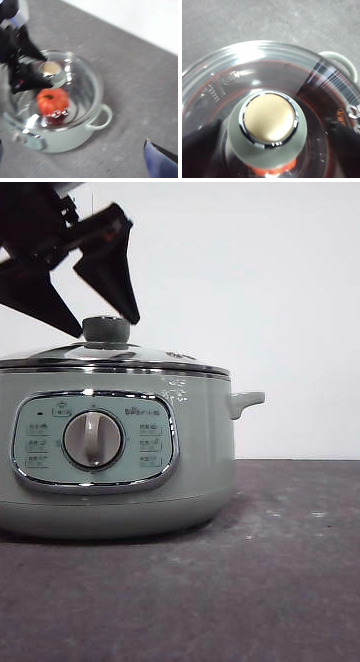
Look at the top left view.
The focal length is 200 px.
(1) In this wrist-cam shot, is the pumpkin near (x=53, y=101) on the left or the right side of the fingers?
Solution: left
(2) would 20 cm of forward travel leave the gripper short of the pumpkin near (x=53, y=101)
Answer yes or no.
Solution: yes
